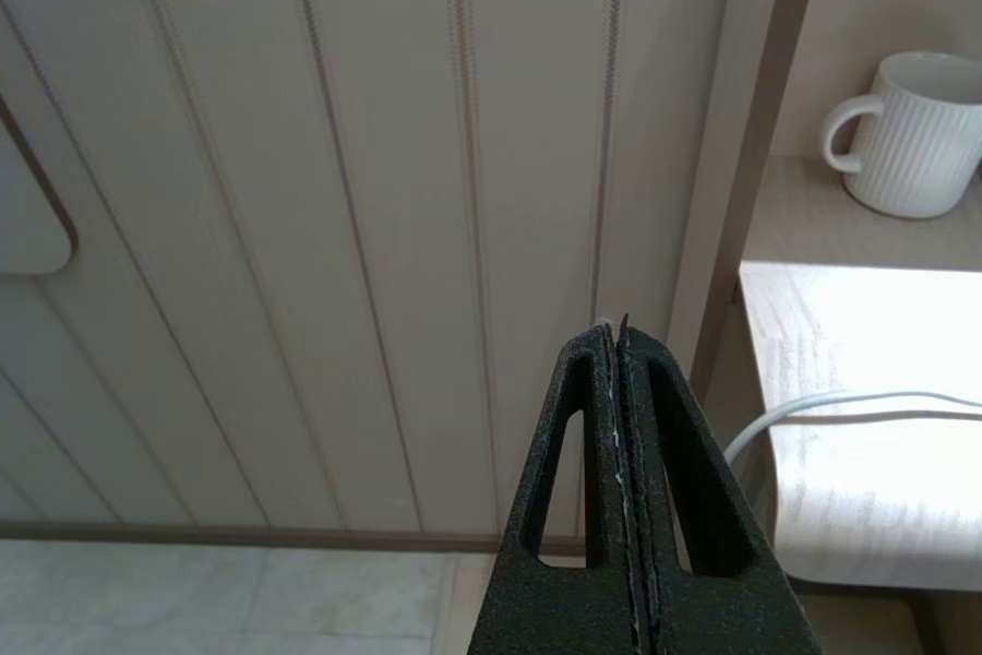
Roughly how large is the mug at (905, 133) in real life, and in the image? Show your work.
Real size ≈ 13.3 cm
Edge pixels: (869, 207), (945, 54)
Size in the image = √((945 - 869)² + (207 - 54)²) = 171 px
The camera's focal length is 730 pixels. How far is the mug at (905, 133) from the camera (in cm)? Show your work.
Distance from the camera = focal length × real size / size in the image = 730 × 13.3 / 171 = 56.8 cm
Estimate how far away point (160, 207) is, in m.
0.773
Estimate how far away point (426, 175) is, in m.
0.738
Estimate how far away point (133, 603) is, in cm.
120.5
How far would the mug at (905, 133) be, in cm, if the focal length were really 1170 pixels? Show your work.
Distance from the camera = focal length × real size / size in the image = 1170 × 13.3 / 171 = 91.0 cm
